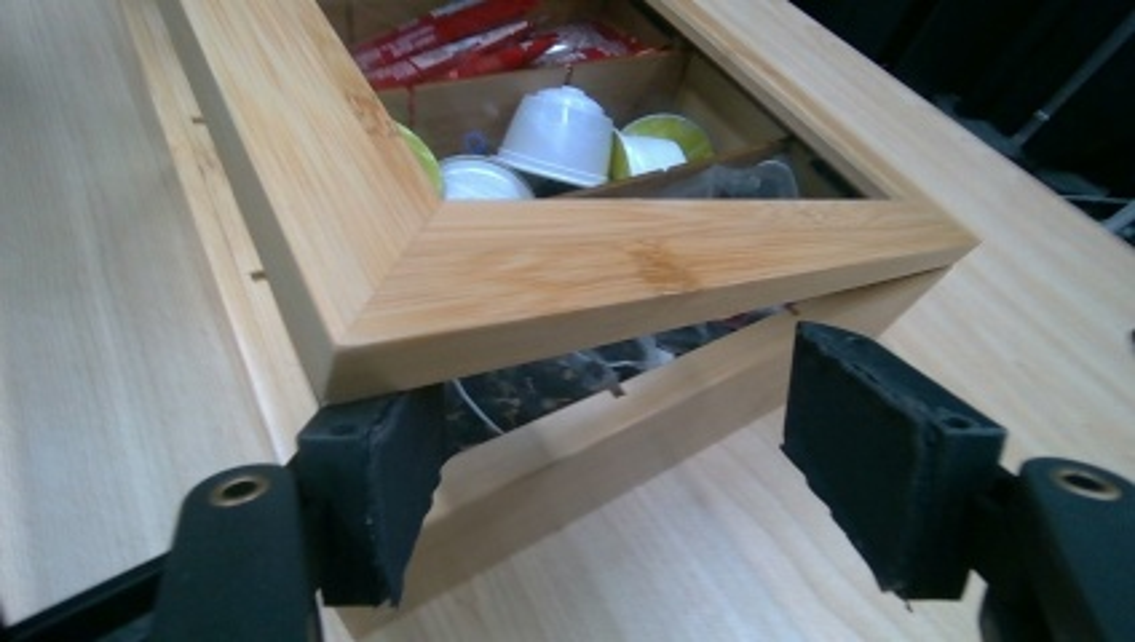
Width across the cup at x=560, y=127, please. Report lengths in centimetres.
4.0 centimetres
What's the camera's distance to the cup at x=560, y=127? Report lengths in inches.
8.7 inches
